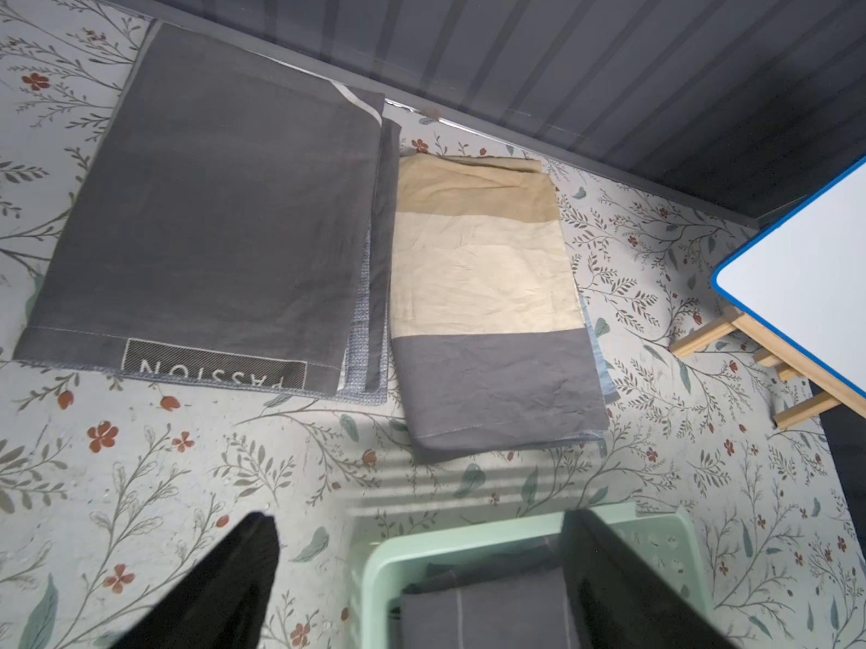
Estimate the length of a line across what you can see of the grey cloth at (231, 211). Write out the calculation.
Physical span ≈ 26.8 cm
Endpoints: (174, 381), (281, 64)
Span in pixels = √((281 − 174)² + (381 − 64)²) = 335 px
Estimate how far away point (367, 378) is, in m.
0.294
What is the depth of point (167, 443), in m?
0.243
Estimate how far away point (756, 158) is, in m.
0.513
